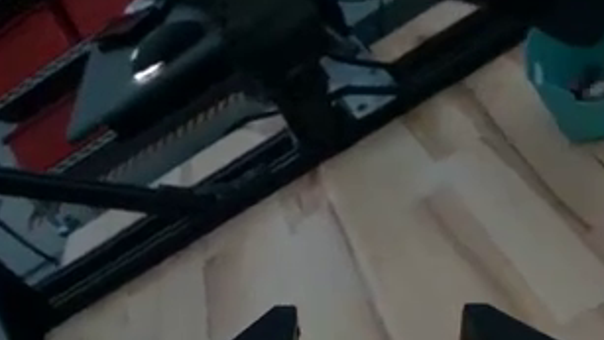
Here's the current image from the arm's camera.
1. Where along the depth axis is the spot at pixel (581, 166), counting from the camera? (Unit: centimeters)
45 cm.
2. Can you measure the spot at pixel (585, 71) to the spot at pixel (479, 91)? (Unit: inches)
4 in.
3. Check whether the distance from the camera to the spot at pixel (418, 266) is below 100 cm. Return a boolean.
True
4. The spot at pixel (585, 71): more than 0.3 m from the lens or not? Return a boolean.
True
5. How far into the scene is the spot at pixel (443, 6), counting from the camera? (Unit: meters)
0.75 m.
